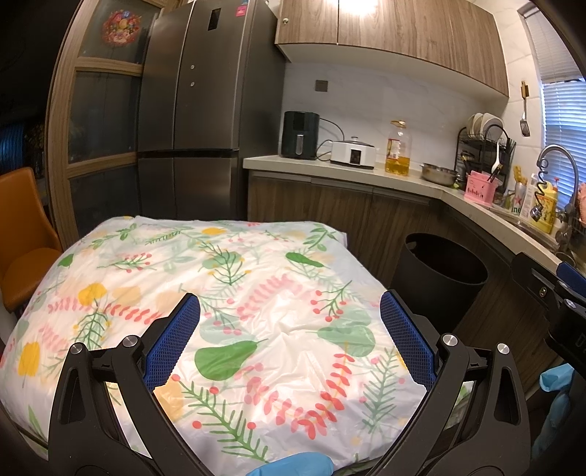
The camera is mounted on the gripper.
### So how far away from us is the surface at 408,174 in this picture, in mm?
1292 mm.

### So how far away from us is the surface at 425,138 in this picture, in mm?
1263 mm.

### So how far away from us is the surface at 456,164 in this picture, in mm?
1238 mm.

